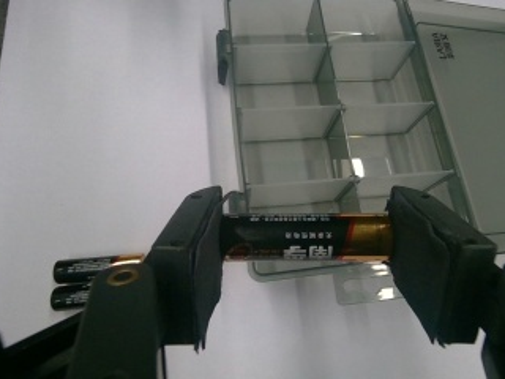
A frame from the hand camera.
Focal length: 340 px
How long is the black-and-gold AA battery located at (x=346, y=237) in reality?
Judging from the image, the black-and-gold AA battery located at (x=346, y=237) is about 0.042 meters long.
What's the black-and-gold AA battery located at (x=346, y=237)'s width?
For the black-and-gold AA battery located at (x=346, y=237), the width is 0.010 meters.
